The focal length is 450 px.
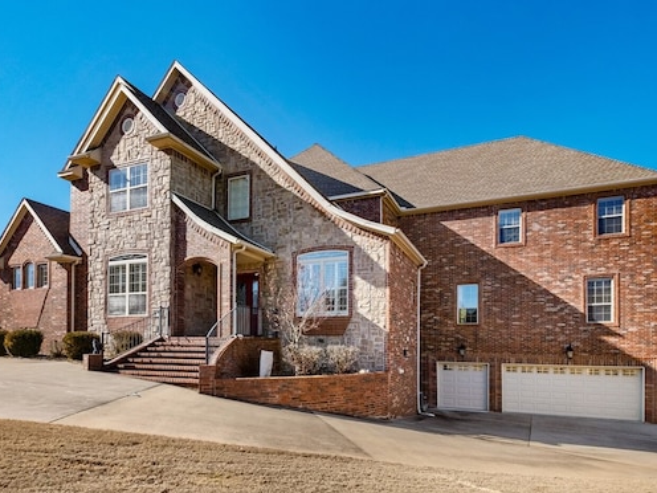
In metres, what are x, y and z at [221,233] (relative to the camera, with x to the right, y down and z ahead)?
(-3.33, -0.39, 13.89)

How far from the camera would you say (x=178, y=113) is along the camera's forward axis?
17.8 m

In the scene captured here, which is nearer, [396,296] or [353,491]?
[353,491]

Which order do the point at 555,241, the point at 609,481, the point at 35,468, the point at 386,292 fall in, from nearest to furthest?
the point at 35,468 → the point at 609,481 → the point at 386,292 → the point at 555,241

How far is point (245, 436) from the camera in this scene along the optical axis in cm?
767

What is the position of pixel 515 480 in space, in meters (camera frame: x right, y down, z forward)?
(2.83, 3.53, 6.76)

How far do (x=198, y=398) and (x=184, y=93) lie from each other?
12445 millimetres

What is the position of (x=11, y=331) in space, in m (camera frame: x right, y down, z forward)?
(-11.63, 3.13, 16.16)

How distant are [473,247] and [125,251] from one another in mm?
12924

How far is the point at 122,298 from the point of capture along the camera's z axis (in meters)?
15.5

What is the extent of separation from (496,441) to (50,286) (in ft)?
55.8

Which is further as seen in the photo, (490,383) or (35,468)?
(490,383)

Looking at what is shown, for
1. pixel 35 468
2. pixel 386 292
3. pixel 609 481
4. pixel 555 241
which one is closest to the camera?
pixel 35 468

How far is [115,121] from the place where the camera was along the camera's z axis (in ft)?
54.1

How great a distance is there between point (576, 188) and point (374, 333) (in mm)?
8951

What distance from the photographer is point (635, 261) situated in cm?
1522

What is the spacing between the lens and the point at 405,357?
14.8 meters

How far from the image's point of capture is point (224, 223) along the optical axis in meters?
16.3

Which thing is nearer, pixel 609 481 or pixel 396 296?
pixel 609 481

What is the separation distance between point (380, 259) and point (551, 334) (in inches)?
286

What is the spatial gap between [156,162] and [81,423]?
10.3 meters

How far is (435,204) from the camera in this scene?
59.1ft

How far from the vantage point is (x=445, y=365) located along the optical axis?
17.4m
